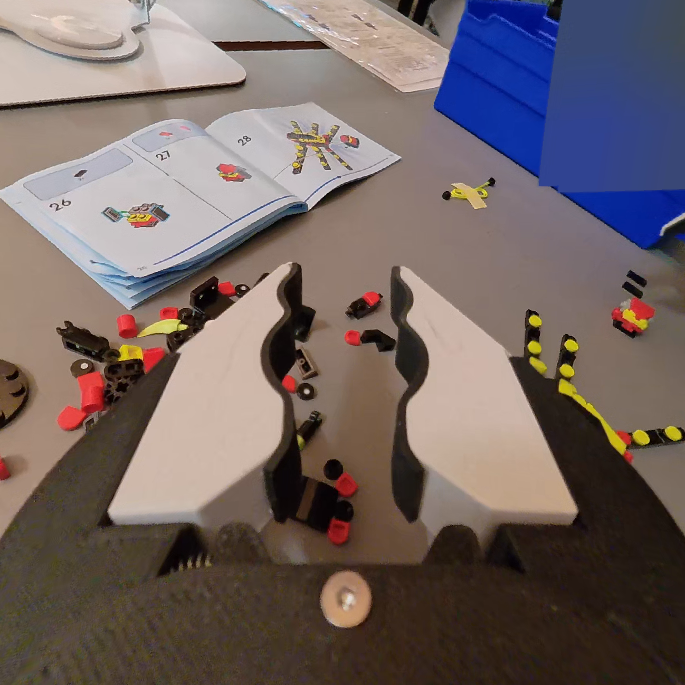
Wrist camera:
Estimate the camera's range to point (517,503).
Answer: 6.6 centimetres or so.
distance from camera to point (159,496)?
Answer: It's 6.8 centimetres away.
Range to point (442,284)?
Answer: About 27.5 centimetres.
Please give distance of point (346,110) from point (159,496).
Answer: Straight line: 40.8 centimetres.
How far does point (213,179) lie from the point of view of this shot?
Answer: That's 24.6 centimetres.
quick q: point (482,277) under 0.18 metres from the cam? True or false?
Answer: false
